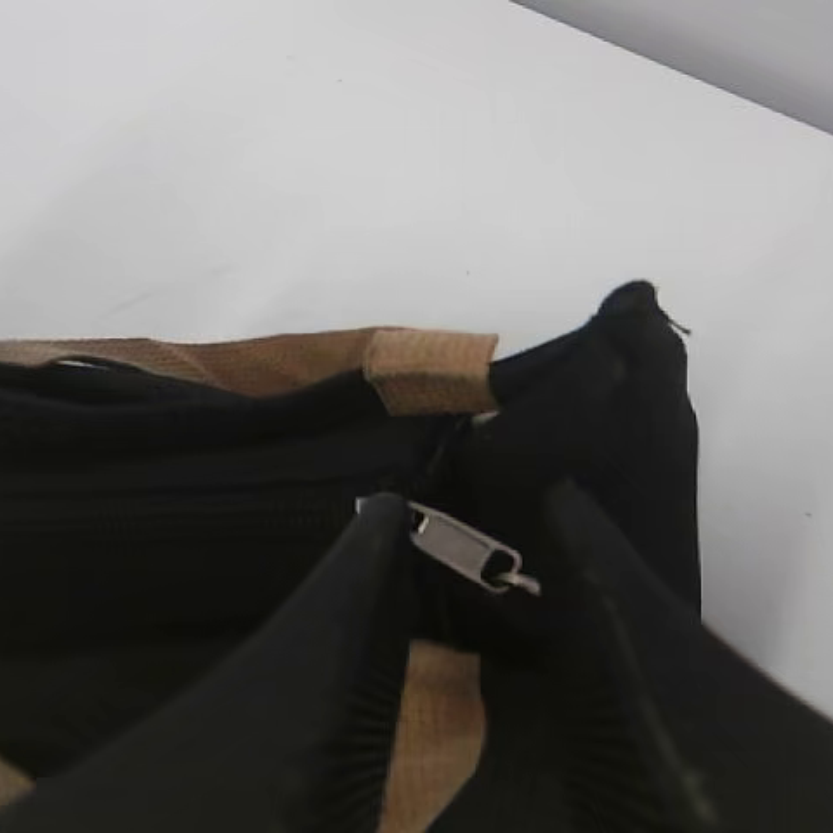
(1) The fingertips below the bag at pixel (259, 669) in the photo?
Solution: No.
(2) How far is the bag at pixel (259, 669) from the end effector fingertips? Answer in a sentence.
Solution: From the end effector fingertips to the bag at pixel (259, 669) it is 4.8cm.
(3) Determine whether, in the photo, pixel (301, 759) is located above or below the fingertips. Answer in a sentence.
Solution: Pixel (301, 759) appears below the fingertips in the photo.
